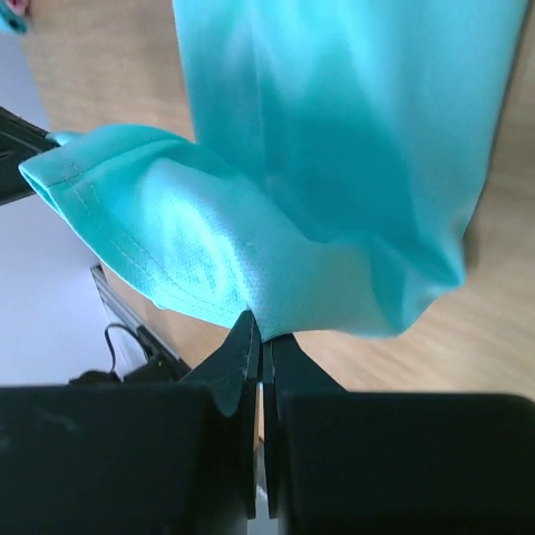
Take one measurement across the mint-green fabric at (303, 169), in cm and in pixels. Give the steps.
Physical size: about 18.0 cm
Opposite edges: (21, 169), (487, 169)
Size in pixels = 487 - 21 = 466 px
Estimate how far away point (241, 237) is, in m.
0.147
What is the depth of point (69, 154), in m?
0.179
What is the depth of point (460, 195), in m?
0.165
